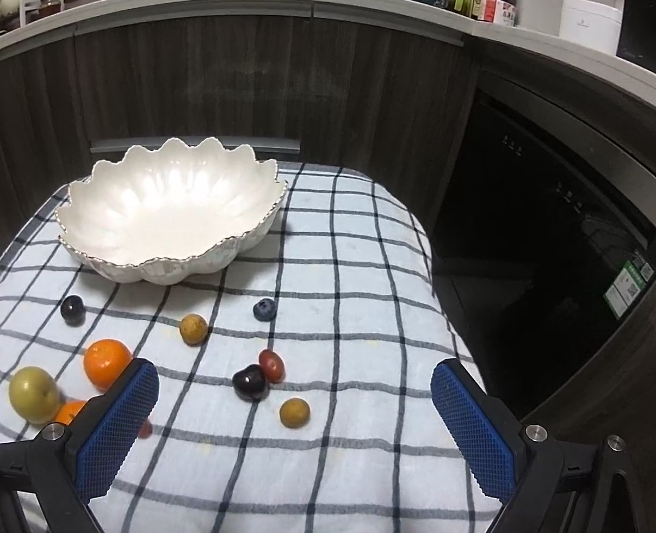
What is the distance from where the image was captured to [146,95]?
647 millimetres

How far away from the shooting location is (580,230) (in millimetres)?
392

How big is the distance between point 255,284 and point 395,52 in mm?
626

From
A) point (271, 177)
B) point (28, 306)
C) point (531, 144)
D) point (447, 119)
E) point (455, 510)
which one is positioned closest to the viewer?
point (455, 510)

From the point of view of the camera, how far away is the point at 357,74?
0.673 metres

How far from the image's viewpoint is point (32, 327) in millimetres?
246

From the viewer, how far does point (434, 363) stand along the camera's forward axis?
29.1 centimetres

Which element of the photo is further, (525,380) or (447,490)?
(525,380)

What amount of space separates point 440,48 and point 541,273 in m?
0.540

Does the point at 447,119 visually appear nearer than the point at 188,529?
No

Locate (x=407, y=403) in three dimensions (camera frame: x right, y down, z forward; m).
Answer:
(0.069, 0.114, 0.260)

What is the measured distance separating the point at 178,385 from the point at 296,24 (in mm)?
710

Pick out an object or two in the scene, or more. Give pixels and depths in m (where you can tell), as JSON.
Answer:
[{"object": "black oven door", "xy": [563, 224], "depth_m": 0.432}, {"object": "checked cloth", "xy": [345, 458], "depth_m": 0.220}, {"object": "green apple", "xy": [33, 392], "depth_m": 0.168}, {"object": "blueberry", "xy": [265, 309], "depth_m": 0.309}, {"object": "white scalloped bowl", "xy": [117, 256]}]

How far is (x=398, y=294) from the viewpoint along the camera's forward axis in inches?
13.89

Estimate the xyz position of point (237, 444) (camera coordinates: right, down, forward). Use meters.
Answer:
(-0.064, 0.133, 0.218)

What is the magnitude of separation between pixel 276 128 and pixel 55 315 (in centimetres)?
64.4

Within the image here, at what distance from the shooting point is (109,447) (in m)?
0.065

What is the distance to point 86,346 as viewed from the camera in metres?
0.251
